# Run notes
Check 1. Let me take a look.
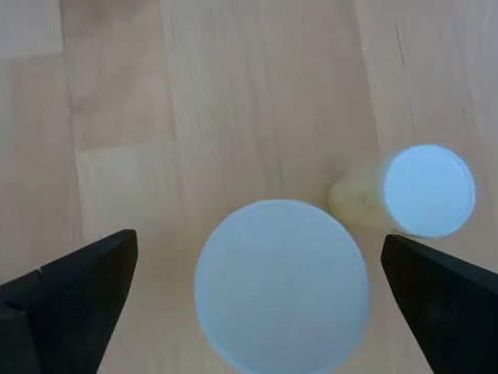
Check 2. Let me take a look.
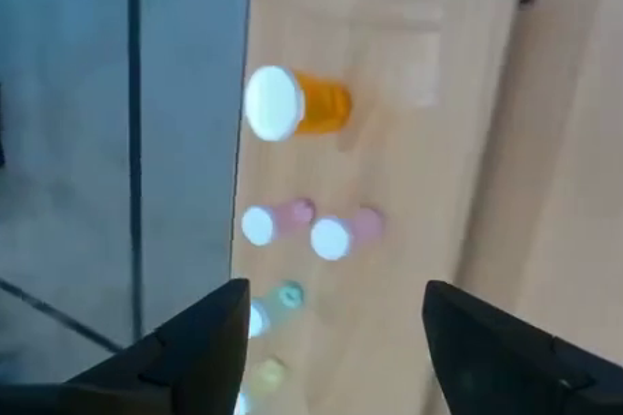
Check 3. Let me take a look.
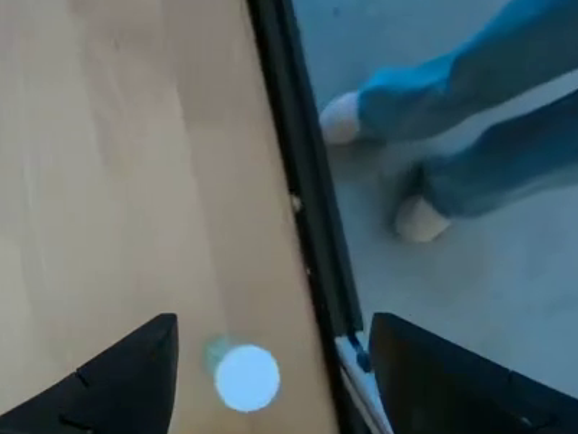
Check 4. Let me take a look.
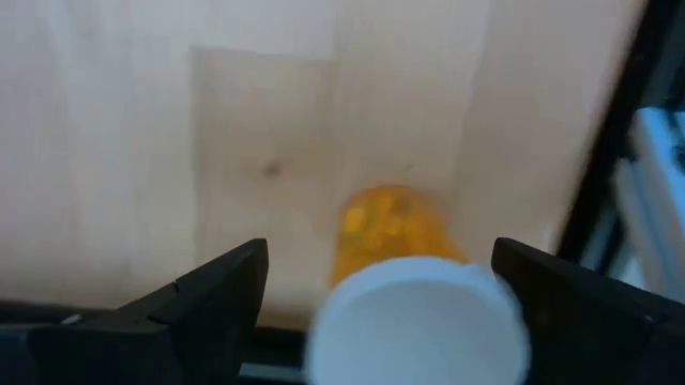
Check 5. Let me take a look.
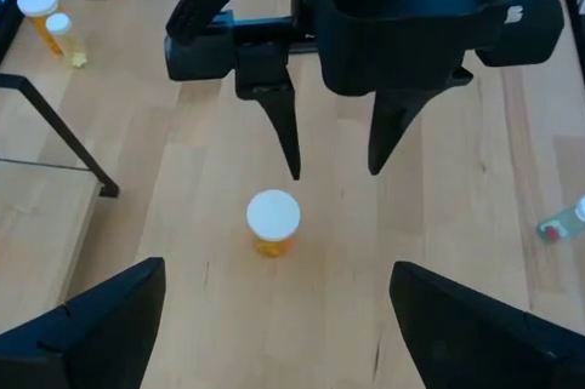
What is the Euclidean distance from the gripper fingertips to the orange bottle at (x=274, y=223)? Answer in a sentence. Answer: The gap from the gripper tips to the orange bottle at (x=274, y=223) is around 221 millimetres.
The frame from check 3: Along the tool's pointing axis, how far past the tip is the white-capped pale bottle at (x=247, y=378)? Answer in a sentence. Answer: The forward distance from the fingertips along the gripper's pointing direction to the white-capped pale bottle at (x=247, y=378) is 63 millimetres.
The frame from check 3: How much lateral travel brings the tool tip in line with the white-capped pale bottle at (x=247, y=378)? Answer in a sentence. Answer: To be in line with the white-capped pale bottle at (x=247, y=378), the fingertips should slide 3 millimetres to the left.
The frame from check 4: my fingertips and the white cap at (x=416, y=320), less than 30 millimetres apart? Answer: No
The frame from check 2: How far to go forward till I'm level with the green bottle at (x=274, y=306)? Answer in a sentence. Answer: The approach-axis offset between the TCP and the green bottle at (x=274, y=306) is 217 millimetres.
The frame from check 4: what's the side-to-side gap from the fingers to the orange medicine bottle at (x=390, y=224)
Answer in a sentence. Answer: To line the gripper up with the orange medicine bottle at (x=390, y=224), it needs to move 6 millimetres to the right.
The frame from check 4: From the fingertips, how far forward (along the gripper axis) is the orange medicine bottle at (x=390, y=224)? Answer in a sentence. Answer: Looking down the gripper's axis, the fingertips are behind the orange medicine bottle at (x=390, y=224) by 12 millimetres.
